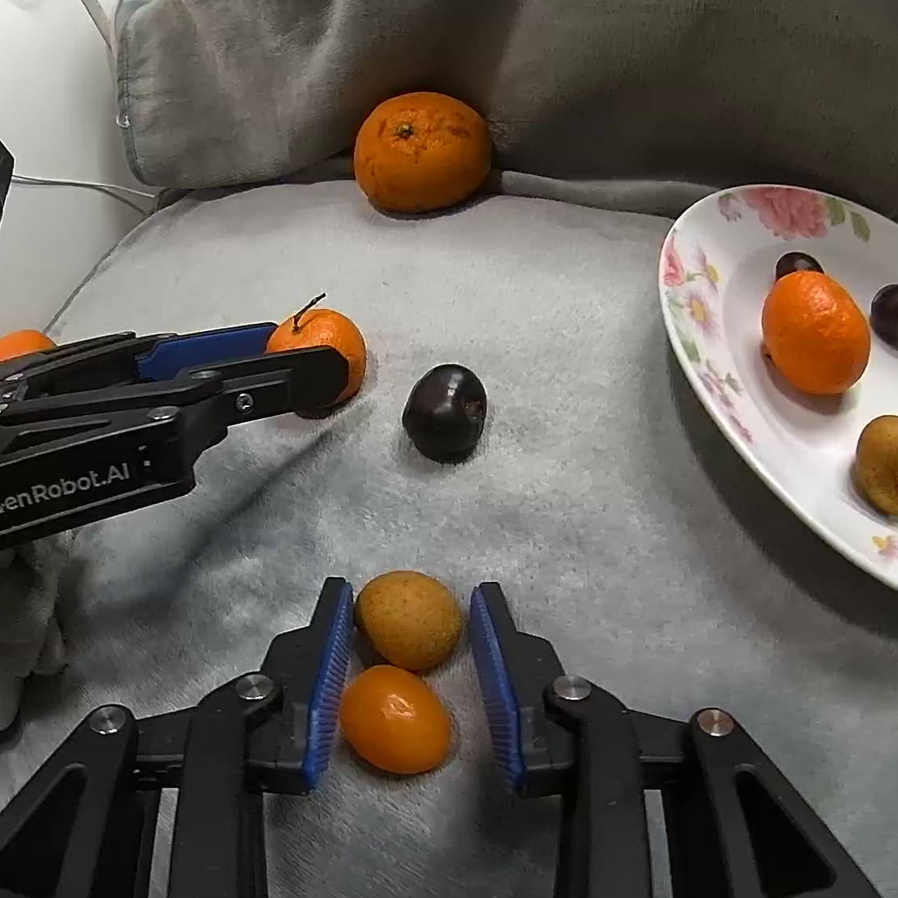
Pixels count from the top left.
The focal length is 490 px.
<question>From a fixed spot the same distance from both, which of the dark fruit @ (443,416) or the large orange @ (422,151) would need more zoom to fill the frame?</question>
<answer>the dark fruit</answer>
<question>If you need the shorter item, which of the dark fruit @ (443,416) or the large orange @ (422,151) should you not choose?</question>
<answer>the large orange</answer>
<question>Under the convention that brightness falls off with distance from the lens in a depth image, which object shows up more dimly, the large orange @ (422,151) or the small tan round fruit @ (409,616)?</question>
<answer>the large orange</answer>
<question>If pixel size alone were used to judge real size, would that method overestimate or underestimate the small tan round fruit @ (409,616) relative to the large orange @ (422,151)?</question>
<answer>overestimate</answer>
